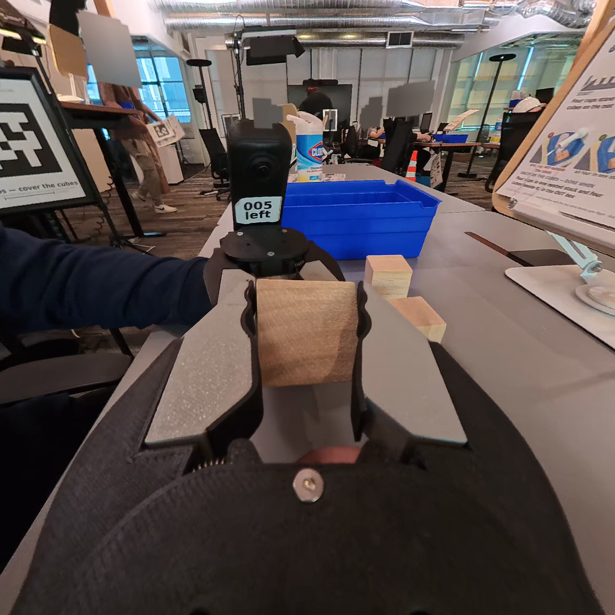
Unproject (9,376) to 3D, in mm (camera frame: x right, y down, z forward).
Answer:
(-535, 124, 463)

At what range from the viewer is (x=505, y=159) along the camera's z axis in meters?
2.451

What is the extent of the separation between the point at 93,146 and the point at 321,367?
14.609ft

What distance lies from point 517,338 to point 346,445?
24.2 cm

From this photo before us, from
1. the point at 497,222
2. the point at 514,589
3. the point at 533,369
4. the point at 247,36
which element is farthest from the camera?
the point at 247,36

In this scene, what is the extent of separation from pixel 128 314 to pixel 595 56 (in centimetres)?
63.8

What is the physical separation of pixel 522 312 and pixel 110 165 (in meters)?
3.114

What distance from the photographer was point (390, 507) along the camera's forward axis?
1.84 inches

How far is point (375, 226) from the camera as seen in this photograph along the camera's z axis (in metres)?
0.434

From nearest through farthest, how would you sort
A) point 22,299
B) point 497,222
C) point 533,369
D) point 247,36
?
point 533,369
point 22,299
point 497,222
point 247,36

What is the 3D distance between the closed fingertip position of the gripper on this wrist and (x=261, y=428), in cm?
13.5

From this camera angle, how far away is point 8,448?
29.0cm

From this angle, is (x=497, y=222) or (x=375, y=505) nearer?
(x=375, y=505)

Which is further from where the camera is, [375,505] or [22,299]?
[22,299]

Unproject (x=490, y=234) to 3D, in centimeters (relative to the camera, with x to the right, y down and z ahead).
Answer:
(40.6, -16.3, 57.4)

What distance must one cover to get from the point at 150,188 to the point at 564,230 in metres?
4.368

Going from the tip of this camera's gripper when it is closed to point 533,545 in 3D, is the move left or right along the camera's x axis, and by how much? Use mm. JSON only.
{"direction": "right", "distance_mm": 40}

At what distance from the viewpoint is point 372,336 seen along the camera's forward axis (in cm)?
9.4

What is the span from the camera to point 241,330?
0.314ft

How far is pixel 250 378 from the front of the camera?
0.077m

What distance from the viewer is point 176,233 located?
300.5 cm

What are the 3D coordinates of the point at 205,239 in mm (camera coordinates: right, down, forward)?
(-1122, -754, 2846)

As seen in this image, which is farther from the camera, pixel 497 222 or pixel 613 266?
pixel 497 222

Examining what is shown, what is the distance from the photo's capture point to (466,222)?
0.647 m

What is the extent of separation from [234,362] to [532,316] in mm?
396

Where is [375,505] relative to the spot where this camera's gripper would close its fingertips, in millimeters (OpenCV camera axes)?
(13, 50, -106)

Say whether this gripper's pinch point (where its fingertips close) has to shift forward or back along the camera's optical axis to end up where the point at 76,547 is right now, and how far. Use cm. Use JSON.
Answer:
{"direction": "back", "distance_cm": 10.8}
